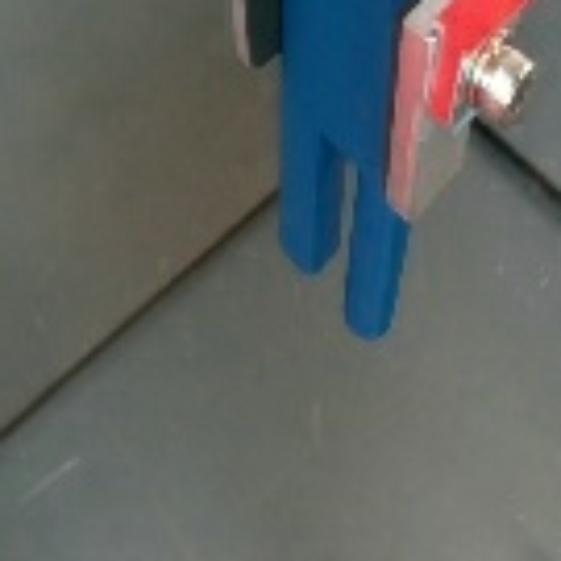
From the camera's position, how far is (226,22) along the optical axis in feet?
1.132

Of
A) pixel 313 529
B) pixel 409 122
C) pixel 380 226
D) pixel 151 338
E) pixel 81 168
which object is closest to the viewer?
pixel 409 122

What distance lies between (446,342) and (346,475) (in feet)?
0.250

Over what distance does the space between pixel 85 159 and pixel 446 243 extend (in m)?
0.195

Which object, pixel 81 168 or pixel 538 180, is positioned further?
pixel 538 180

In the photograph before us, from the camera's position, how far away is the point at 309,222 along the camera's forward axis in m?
0.178

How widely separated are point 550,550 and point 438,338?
91 millimetres

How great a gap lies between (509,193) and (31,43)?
26.6 cm

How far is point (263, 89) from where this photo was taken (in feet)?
1.179

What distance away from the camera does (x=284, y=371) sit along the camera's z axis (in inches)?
12.88

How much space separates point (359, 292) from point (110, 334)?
0.612 ft

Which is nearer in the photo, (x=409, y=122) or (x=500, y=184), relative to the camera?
(x=409, y=122)

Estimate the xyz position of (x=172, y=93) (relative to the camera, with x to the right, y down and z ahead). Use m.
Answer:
(-0.055, -0.073, 0.333)

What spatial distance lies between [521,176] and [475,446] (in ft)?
0.457

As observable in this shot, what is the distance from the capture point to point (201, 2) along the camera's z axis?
1.106 ft

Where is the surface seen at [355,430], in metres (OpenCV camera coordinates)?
(0.036, 0.053, 0.313)

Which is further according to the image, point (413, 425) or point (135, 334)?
point (135, 334)

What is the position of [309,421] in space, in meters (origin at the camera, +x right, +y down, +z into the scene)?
(0.014, 0.051, 0.316)

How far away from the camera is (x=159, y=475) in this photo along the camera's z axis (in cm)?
30.5

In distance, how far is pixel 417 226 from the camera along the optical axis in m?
0.367

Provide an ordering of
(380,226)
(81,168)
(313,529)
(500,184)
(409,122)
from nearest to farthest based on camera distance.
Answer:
(409,122)
(380,226)
(313,529)
(81,168)
(500,184)

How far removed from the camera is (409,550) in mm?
289

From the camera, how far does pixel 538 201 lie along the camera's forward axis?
0.374 m
